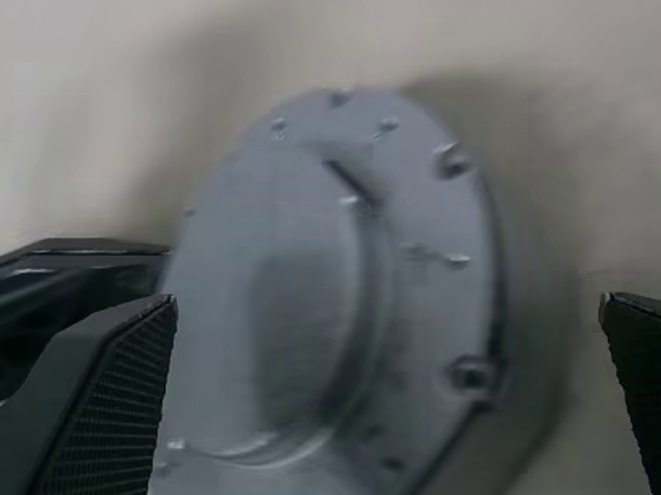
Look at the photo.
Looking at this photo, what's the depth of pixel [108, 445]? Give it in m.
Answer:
From the viewpoint of this photo, pixel [108, 445] is 0.071 m away.
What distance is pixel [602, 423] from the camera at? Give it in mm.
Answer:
The depth of pixel [602, 423] is 107 mm.
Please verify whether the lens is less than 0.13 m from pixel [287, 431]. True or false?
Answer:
true
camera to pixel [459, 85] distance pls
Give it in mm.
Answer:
From where the picture was taken, pixel [459, 85] is about 147 mm away.
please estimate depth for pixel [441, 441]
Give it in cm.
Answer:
The depth of pixel [441, 441] is 8.9 cm.
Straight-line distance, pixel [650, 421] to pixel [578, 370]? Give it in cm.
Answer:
The distance separating pixel [650, 421] and pixel [578, 370] is roughly 2.6 cm.
